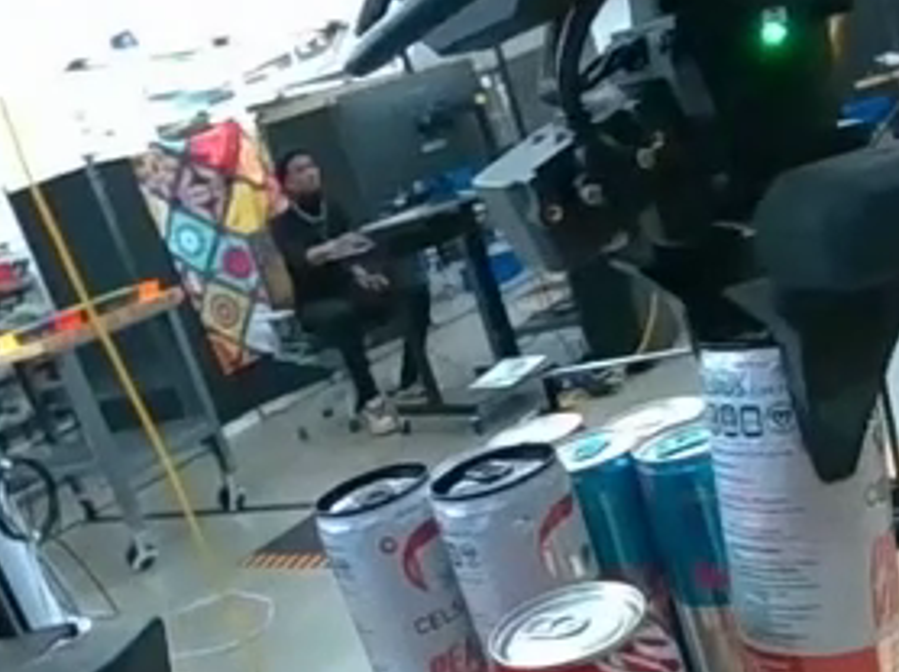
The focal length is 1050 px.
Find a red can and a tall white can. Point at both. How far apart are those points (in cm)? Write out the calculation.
Red can: pixel (583, 647), depth ≈ 33.0 cm
Tall white can: pixel (806, 525), depth ≈ 34.3 cm
Difference across the image ≈ 8.4 cm
Depth difference = 34.3 - 33.0 = 1.3 cm
Distance = √(difference across the image² + depth difference²) = √(8.4² + 1.3²) = 8.5 cm
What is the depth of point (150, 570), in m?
4.113
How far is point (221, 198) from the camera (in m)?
5.591
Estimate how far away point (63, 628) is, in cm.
342.8
